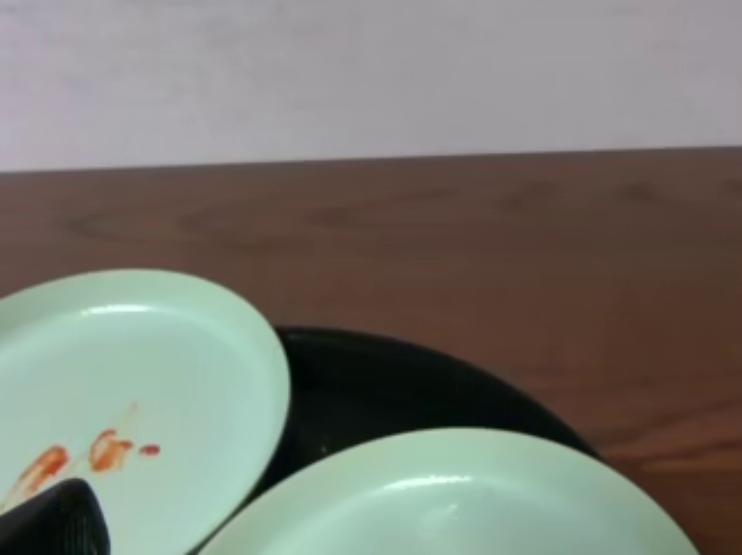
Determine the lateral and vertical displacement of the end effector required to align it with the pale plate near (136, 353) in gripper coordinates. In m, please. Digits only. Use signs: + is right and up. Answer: [-0.151, -0.119]
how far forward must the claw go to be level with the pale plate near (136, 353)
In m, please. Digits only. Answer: 0.233
